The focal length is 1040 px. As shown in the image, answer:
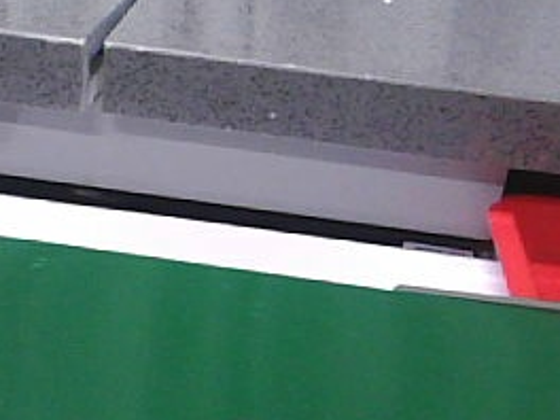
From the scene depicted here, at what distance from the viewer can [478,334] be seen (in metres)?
0.367

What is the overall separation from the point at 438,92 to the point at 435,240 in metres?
0.093

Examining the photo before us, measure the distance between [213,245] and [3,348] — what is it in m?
0.238

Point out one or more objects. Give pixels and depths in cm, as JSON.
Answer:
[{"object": "red tray", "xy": [558, 255], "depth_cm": 56.7}]

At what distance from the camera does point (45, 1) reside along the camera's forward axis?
587mm

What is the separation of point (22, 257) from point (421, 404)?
15.0 cm

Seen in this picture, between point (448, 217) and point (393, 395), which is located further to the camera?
point (448, 217)

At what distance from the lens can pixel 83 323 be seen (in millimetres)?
340

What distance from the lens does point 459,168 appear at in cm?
55.3

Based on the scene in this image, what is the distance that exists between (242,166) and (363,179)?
0.065 m

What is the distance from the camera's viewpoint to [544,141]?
53.4cm

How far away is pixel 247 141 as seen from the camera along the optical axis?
55.6 cm

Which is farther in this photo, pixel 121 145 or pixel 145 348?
pixel 121 145

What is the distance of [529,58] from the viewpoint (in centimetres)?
58.9

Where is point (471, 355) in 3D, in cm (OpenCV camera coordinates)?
(6.4, 4.9, 35.4)

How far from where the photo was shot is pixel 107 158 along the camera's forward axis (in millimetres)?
570

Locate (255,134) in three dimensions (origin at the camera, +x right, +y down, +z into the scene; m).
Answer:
(-0.013, -0.040, 0.551)

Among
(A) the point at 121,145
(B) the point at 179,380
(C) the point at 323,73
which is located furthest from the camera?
(A) the point at 121,145
